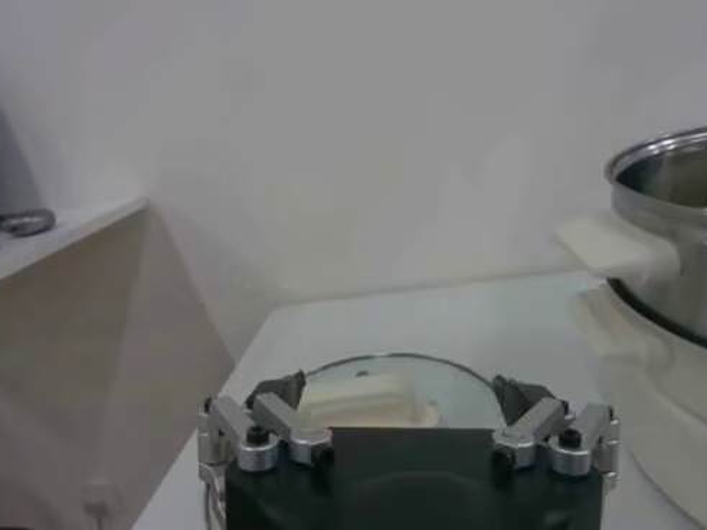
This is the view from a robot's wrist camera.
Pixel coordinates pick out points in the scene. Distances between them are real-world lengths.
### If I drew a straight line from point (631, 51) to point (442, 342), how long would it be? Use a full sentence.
The direct distance between point (631, 51) and point (442, 342) works out to 16.3 in.

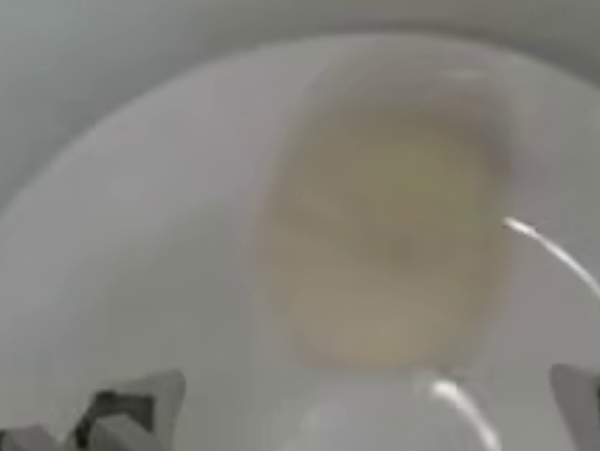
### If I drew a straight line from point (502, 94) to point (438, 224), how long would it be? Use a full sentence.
The direct distance between point (502, 94) and point (438, 224) works out to 2.0 in.

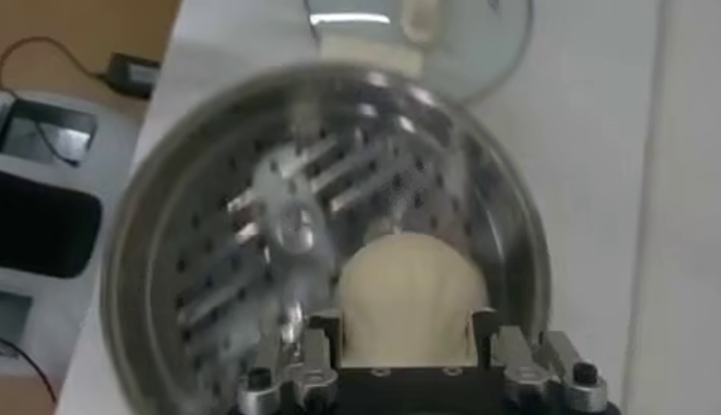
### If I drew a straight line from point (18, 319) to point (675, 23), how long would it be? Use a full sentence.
The direct distance between point (18, 319) and point (675, 23) works out to 47.5 in.

